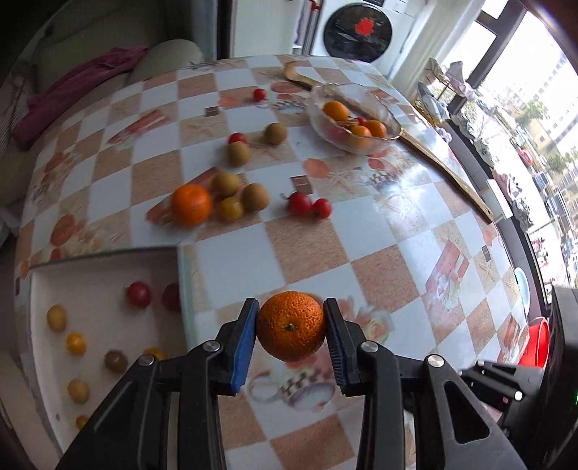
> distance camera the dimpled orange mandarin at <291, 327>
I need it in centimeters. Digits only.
10
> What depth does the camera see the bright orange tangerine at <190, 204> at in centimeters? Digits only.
17
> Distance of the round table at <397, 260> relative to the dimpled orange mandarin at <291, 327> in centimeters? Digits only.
17
